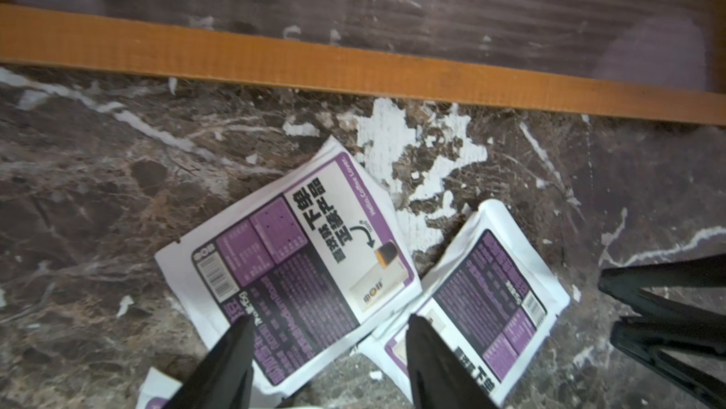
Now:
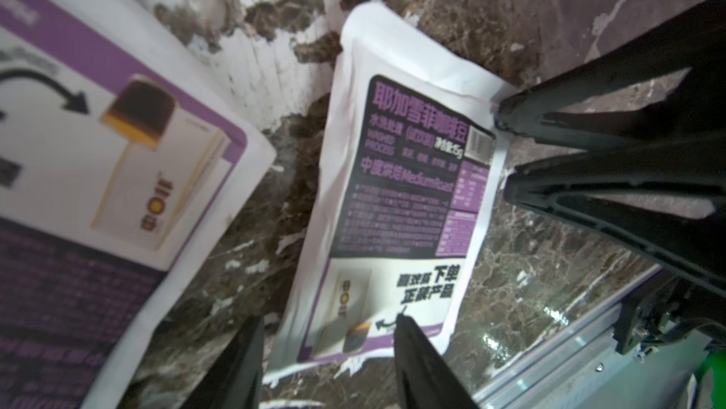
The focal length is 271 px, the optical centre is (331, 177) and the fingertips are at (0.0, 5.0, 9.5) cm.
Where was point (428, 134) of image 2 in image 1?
[503, 274]
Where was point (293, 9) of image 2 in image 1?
[429, 204]
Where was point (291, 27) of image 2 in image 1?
[426, 211]
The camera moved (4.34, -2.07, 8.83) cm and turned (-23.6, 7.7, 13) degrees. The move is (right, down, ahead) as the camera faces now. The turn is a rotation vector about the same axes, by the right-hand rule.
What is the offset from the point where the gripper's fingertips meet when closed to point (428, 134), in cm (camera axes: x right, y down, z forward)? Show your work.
Same point in image 1: (503, 274)
Lens distortion: small, but non-square pixels can throw off triangulation
Estimated depth ≈ 10.0 cm
Right of the camera = (x - centre x) · depth / focal length = (428 - 331) · 10.0 / 271 = 3.6 cm
Down from the camera = (y - centre y) · depth / focal length = (134 - 177) · 10.0 / 271 = -1.6 cm
From the fingertips = (right, down, depth) - fingertips = (3.6, -1.6, 10.0) - (0.0, 5.0, 9.5) = (3.6, -6.6, 0.5) cm
If I closed now, would that point be between the fingertips? no
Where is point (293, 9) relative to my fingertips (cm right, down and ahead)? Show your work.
Same point in image 1: (429, 204)
Lens distortion: small
Corrected for the turn = (429, 204) rotated by (23.6, -7.7, -13) degrees = (385, 72)
Parallax in x = 385 - 293 = 92 px
Pixels from centre = 385 - 331 = 54 px
Depth = (focal length · move right - pixels from centre · move ahead) / parallax = (271 · 4.34 - 54 · 8.83) / 92 = (1176.14 - 476.82) / 92 = 699.32 / 92 = 7.6 cm
Right of the camera ≈ -1.1 cm
Down from the camera ≈ -4.4 cm
From the fingertips = (right, down, depth) - fingertips = (-1.1, -4.4, 7.6) - (0.0, 5.0, 9.5) = (-1.1, -9.4, -1.9) cm
If I closed now, would that point be between the fingertips? no
